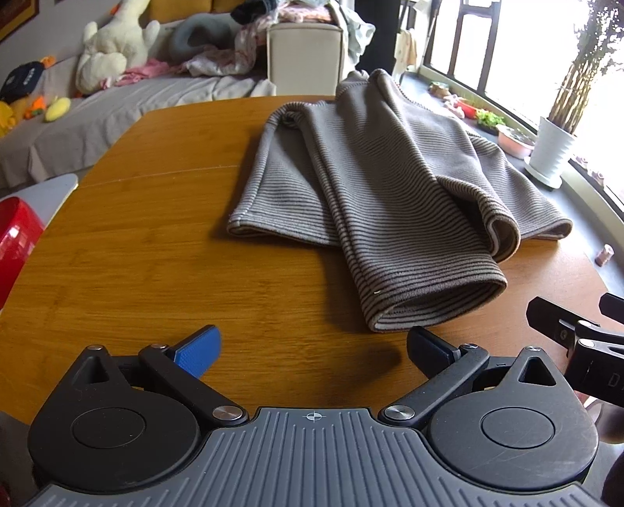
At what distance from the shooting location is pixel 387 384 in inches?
5.51

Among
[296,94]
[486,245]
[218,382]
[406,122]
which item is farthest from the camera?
[296,94]

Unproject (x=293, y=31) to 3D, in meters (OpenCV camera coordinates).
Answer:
(-0.057, -0.696, 0.704)

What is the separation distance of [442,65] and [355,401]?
414.5 cm

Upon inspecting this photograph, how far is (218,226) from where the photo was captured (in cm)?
21.9

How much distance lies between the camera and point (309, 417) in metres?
0.062

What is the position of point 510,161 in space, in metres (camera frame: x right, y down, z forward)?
(1.395, -0.671, 1.633)

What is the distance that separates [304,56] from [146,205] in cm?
80.3

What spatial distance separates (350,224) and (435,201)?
6.6 centimetres

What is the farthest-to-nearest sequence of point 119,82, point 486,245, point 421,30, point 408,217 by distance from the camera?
point 421,30 → point 119,82 → point 408,217 → point 486,245

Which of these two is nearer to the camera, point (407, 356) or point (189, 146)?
point (407, 356)

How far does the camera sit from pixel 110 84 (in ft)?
3.191

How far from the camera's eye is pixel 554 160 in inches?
50.74

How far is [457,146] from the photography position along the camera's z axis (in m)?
0.301

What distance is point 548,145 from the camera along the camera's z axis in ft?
4.167

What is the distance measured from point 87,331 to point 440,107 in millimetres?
2943

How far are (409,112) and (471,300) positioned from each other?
0.269 meters

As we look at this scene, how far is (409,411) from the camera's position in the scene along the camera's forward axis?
63 millimetres

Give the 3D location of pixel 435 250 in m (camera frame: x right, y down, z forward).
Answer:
(0.076, -0.004, 0.171)

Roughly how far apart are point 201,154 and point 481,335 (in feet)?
1.059

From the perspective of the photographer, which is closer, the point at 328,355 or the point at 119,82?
the point at 328,355

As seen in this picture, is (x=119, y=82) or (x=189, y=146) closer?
(x=189, y=146)

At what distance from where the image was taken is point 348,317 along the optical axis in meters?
0.169
